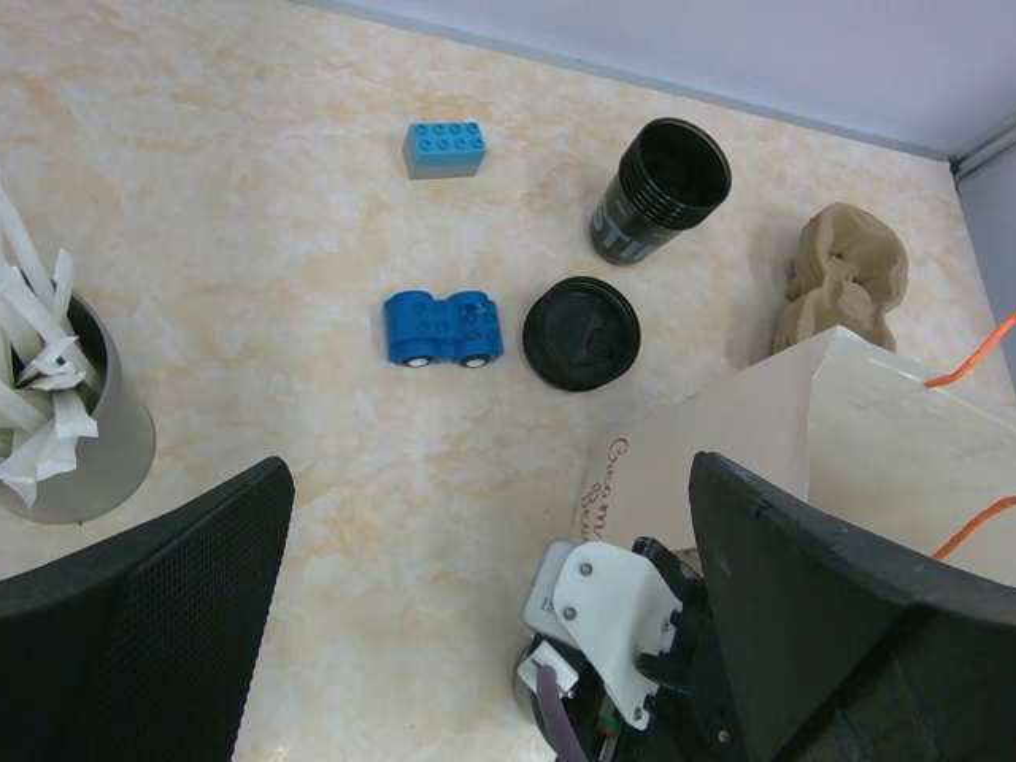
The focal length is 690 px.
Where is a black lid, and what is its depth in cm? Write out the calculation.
Position in the image: (580, 332)
Endpoints: (529, 359), (633, 307)
Size in the image = sqrt((633 - 529)**2 + (359 - 307)**2) = 116 px
True size ~ 10.0 cm
Depth = focal length * true size / size in the image = 690 * 10.0 / 116 = 59.5 cm
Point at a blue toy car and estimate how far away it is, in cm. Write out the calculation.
Position in the image: (438, 329)
Endpoints: (386, 329), (499, 329)
Size in the image = 499 - 386 = 113 px
True size ~ 9.4 cm
Depth = focal length * true size / size in the image = 690 * 9.4 / 113 = 57.4 cm
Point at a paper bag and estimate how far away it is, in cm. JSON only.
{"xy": [902, 453], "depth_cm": 43.7}
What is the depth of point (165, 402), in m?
0.494
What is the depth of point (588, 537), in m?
0.516
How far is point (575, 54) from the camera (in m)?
0.743
